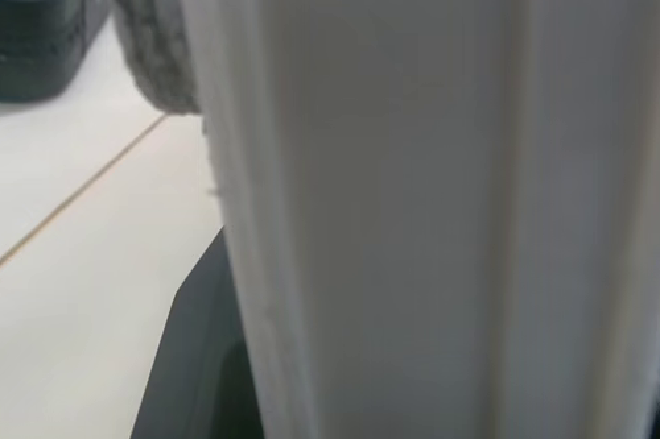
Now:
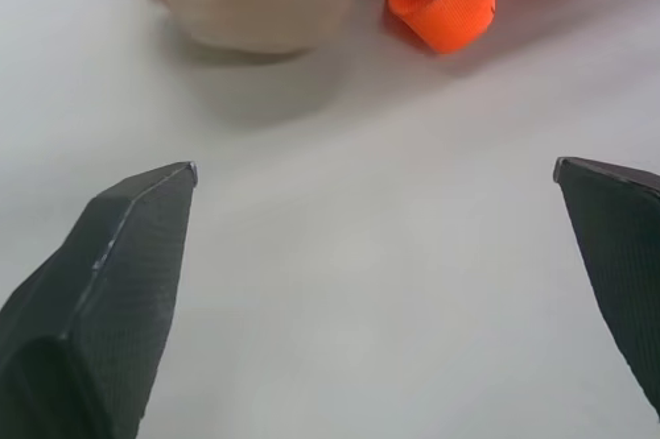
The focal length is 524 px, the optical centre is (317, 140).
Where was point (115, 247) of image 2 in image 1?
on the gripper
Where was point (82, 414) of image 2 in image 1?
on the gripper
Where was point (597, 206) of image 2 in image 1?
on the gripper
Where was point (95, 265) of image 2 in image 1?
on the gripper
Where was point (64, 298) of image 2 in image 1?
on the gripper
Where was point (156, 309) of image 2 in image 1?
on the gripper
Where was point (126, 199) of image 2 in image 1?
on the gripper
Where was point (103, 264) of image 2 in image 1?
on the gripper
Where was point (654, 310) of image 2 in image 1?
on the gripper
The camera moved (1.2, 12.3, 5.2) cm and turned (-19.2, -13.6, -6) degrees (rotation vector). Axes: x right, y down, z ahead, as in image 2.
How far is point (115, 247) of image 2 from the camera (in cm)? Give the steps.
Same point in image 1: it moves with the camera, so can't triangulate
Depth by eye ≈ 6.6 cm
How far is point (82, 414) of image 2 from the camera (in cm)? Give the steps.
Same point in image 1: it moves with the camera, so can't triangulate
Depth by eye ≈ 6.1 cm
